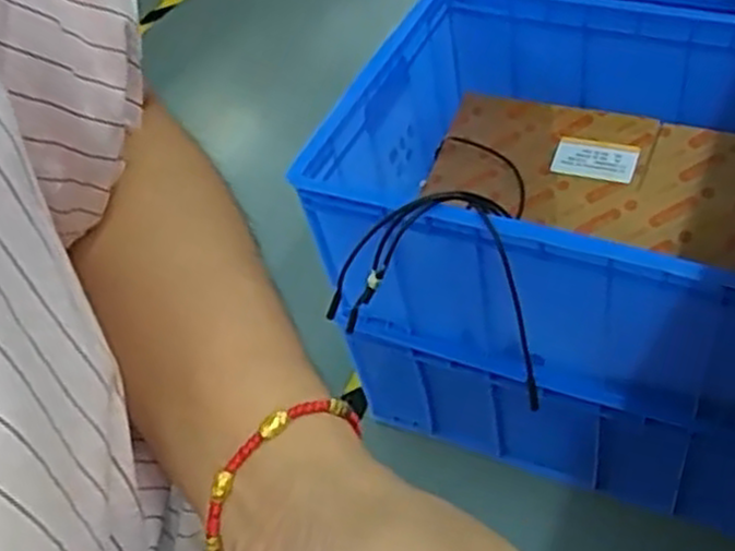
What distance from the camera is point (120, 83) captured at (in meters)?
0.287

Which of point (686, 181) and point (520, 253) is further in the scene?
point (686, 181)

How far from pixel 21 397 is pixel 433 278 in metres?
0.676

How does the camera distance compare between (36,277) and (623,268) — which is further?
(623,268)

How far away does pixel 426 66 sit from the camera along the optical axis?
1.002 metres

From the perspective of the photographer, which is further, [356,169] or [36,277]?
[356,169]

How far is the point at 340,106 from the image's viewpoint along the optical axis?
866 mm

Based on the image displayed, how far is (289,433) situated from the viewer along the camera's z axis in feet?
0.873

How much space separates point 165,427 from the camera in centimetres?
29.2

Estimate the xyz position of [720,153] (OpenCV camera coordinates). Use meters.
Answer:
(0.403, -0.139, 0.882)

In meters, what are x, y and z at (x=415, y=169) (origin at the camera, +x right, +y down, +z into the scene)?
(0.062, -0.134, 1.013)

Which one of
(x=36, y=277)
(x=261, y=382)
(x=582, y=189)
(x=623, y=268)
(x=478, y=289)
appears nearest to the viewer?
(x=36, y=277)

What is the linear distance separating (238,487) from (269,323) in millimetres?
63

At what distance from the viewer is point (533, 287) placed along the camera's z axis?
0.780 meters

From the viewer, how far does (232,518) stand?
0.267 m

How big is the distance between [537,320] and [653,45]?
0.383 m

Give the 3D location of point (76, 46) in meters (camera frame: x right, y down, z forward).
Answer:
(-0.093, -0.075, 0.268)

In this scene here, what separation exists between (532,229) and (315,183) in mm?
215

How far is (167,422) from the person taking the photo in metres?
0.292

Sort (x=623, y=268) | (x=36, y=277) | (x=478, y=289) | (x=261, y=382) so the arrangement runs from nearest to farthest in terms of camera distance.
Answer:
1. (x=36, y=277)
2. (x=261, y=382)
3. (x=623, y=268)
4. (x=478, y=289)

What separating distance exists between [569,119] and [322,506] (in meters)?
0.817

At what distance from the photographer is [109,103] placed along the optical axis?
28.4 centimetres

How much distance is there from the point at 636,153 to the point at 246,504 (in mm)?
771
